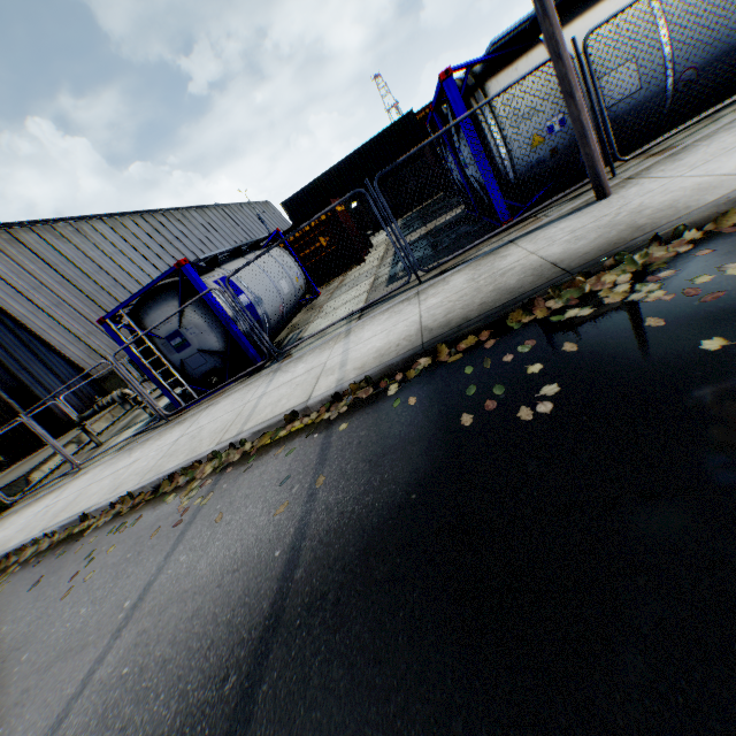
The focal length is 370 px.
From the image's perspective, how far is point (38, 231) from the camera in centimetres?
2206

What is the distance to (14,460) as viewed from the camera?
2289 centimetres

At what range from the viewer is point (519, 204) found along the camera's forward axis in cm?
749

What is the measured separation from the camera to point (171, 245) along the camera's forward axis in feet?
104

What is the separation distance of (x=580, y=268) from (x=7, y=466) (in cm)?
3191

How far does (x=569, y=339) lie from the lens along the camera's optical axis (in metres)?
3.44

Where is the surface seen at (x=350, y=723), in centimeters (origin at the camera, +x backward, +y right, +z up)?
(-177, -9, -171)

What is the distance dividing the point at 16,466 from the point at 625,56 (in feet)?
102

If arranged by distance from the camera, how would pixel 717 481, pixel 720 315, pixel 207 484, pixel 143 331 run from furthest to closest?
pixel 143 331 → pixel 207 484 → pixel 720 315 → pixel 717 481

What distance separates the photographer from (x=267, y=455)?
16.3ft

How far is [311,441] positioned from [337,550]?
6.42 ft

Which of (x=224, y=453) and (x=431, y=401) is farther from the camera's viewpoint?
(x=224, y=453)

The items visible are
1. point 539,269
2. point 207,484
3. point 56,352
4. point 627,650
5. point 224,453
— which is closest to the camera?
point 627,650

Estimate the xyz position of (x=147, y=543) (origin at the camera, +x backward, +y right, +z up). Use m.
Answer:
(-4.71, -2.82, -2.24)

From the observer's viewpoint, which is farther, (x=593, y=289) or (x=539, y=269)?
(x=539, y=269)

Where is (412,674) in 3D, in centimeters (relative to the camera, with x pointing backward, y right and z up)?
(-181, 22, -150)

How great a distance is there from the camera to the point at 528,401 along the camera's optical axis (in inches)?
119

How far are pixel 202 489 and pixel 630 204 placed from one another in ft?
23.1

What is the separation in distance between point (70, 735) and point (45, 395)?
78.1ft

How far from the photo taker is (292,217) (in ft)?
101

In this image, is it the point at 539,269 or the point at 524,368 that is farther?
the point at 539,269

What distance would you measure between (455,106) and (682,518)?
296 inches

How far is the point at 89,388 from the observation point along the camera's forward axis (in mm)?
19953
